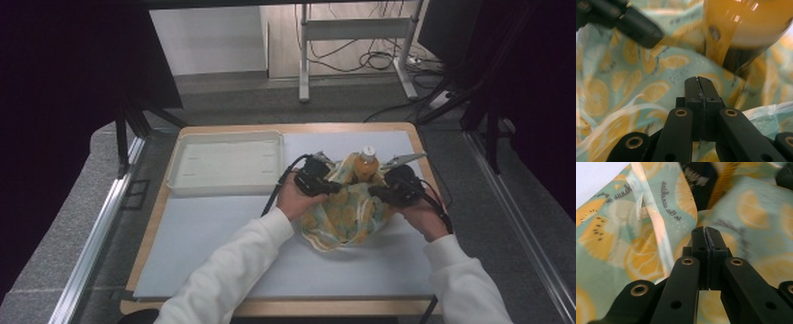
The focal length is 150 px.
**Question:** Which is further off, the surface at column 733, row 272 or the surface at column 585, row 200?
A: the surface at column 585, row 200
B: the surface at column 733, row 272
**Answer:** A

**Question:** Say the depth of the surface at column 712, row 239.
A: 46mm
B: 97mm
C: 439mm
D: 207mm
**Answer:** B

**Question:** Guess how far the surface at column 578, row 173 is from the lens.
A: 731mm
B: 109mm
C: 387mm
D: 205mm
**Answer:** D

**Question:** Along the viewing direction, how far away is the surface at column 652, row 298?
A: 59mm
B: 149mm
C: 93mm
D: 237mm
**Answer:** A

